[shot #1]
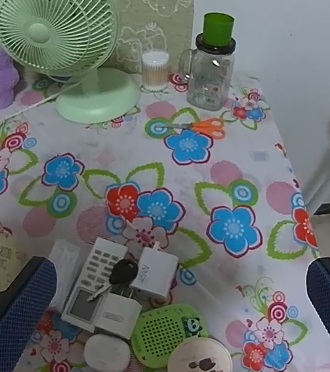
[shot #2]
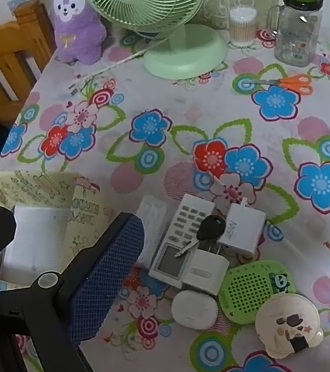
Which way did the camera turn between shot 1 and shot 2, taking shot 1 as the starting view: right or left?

left

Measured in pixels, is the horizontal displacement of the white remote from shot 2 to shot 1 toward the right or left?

left

